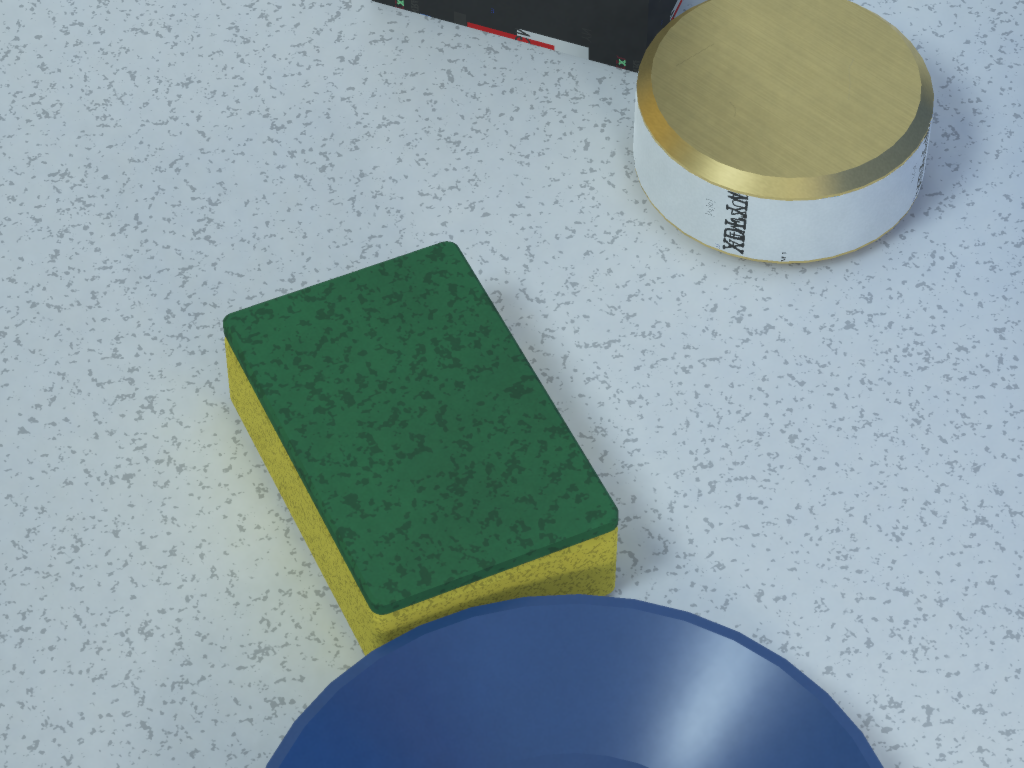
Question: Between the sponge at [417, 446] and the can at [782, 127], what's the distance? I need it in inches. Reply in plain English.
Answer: The distance from the sponge at [417, 446] to the can at [782, 127] is 6.0 in.

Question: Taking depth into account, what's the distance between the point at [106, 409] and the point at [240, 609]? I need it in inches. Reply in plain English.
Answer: Between the point at [106, 409] and the point at [240, 609], the distance is 3.1 in.

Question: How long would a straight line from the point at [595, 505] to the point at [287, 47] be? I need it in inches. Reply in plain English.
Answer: Between the point at [595, 505] and the point at [287, 47], the distance is 8.8 in.

